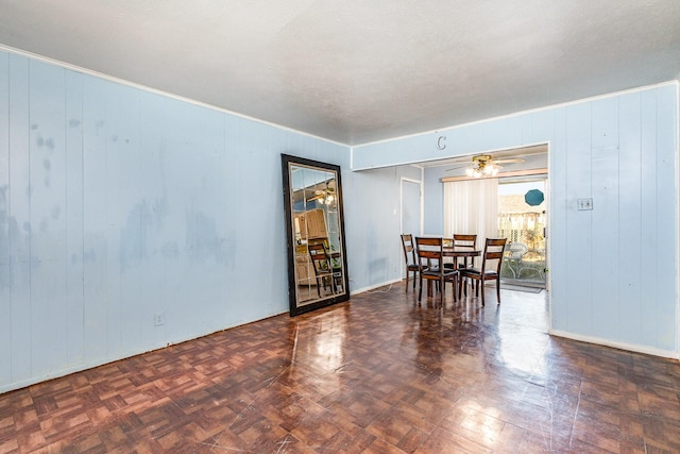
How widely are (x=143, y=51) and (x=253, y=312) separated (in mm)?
2768

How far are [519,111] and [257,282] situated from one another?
3.60 metres

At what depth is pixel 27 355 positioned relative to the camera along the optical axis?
7.58 feet

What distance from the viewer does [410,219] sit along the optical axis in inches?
263

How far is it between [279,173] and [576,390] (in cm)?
358

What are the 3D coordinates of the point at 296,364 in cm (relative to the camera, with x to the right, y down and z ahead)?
(-36, 115, 265)

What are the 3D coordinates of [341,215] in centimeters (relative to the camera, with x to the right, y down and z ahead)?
(2, -18, 483)

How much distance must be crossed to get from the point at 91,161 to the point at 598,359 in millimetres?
4648

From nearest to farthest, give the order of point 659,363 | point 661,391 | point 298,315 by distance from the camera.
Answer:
point 661,391 < point 659,363 < point 298,315

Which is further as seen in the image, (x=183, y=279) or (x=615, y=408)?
(x=183, y=279)

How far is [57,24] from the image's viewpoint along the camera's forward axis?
6.44ft

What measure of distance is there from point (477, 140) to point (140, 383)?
4161 mm

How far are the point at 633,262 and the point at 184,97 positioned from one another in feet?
15.2

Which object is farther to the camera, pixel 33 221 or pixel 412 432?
pixel 33 221

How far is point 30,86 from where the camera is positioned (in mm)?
2326

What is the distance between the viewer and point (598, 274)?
314cm

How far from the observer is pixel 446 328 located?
355 cm

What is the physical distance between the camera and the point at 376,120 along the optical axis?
12.6 feet

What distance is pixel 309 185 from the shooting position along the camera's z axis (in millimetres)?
4367

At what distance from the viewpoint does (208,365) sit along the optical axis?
265cm

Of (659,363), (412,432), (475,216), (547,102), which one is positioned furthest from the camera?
(475,216)

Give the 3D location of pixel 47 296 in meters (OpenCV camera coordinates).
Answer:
(-2.23, 0.53, 2.39)

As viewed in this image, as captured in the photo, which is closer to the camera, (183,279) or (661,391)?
(661,391)
